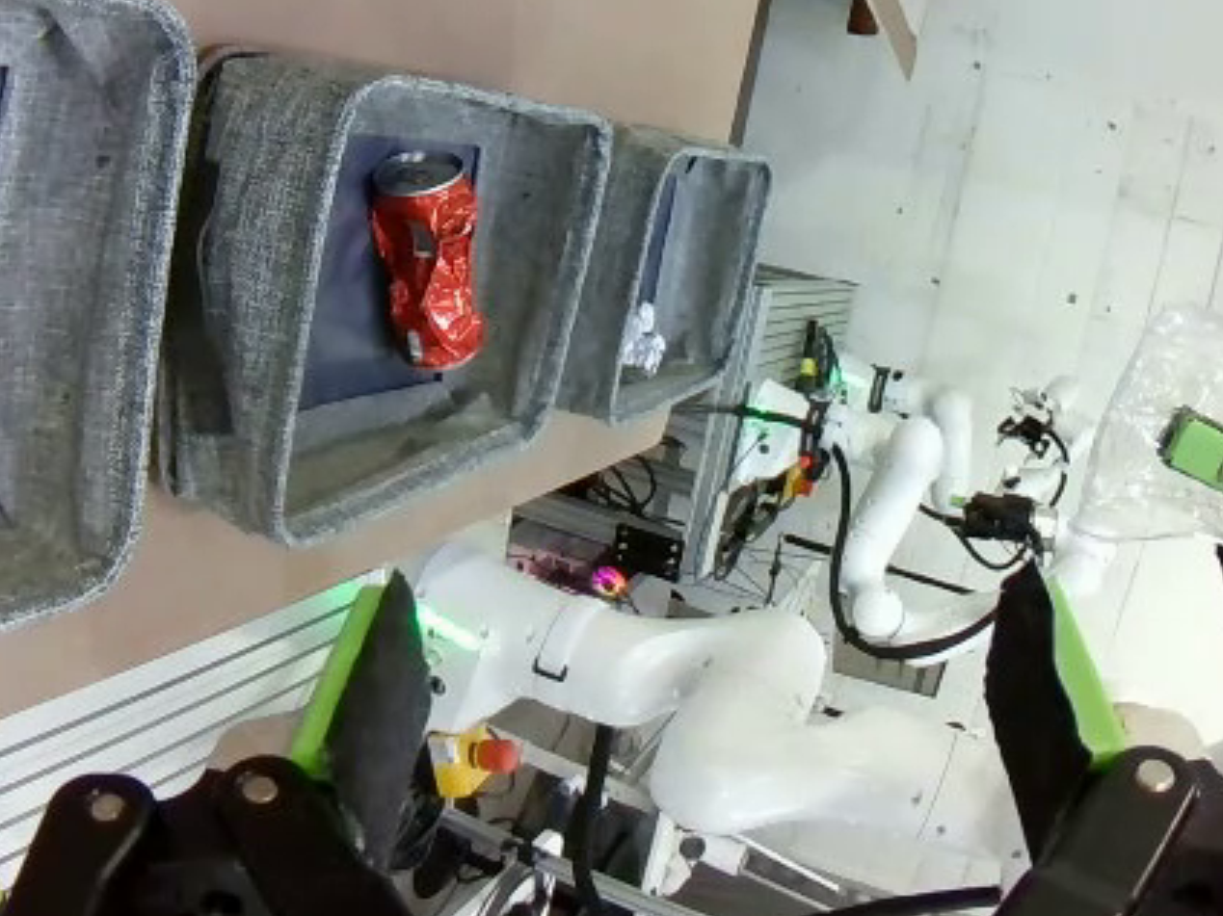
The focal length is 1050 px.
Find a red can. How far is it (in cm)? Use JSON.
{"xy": [423, 212], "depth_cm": 55.4}
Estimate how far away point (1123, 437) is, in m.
0.423
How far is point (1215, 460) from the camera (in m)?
0.395
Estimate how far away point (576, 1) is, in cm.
74.2
